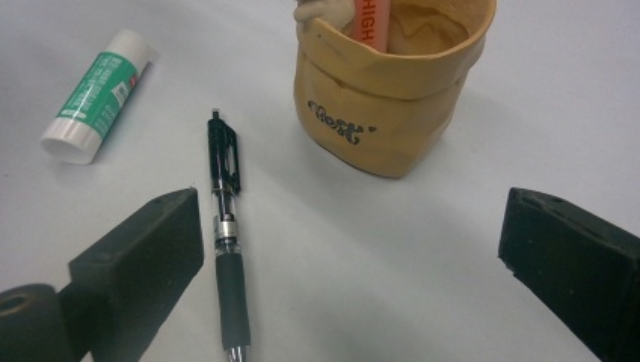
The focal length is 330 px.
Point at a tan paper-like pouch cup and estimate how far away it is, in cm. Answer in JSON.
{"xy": [376, 98], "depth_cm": 12.8}
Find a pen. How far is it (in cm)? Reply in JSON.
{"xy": [222, 141], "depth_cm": 18.3}
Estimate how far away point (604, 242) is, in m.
0.063
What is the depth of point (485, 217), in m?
0.158
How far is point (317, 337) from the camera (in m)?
0.133
